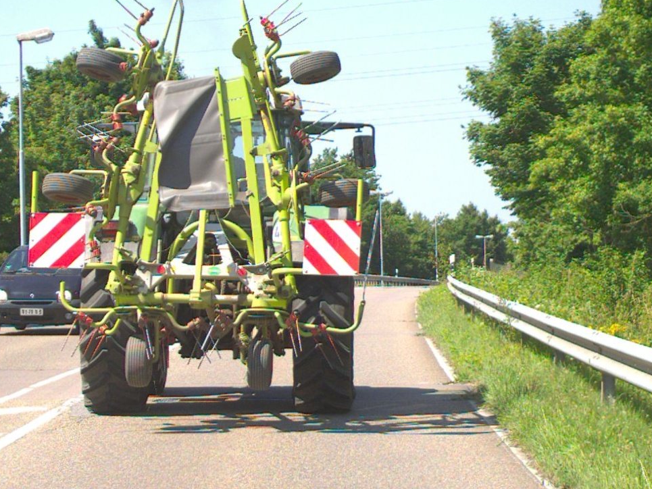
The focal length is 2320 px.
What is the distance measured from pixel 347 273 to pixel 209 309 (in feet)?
4.17

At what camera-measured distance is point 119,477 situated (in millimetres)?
14433

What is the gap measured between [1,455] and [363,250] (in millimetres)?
3051

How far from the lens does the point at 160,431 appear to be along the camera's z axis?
17874 millimetres

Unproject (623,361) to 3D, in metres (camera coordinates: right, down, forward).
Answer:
(2.32, 0.91, 18.10)

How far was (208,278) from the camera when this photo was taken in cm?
1741

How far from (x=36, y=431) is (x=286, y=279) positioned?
2237 mm

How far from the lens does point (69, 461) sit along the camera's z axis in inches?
605

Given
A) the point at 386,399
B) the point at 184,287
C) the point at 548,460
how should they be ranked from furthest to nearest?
the point at 386,399, the point at 184,287, the point at 548,460

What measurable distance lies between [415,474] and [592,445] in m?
1.13

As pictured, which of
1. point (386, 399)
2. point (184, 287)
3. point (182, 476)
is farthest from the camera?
point (386, 399)

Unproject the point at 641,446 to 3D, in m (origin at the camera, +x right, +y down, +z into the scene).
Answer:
(1.93, 1.23, 14.21)

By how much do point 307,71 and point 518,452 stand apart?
3758 millimetres

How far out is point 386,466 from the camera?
1524 cm

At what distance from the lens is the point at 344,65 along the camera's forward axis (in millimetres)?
18009

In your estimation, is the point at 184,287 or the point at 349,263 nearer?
the point at 349,263

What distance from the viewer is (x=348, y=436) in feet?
56.7

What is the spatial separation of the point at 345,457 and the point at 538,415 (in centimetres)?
267

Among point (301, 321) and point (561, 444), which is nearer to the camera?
point (561, 444)

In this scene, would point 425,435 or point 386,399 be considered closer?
point 425,435

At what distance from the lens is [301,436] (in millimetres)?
17266

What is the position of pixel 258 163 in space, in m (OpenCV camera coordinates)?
(-0.51, -0.61, 17.54)

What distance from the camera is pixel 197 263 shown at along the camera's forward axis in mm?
17709
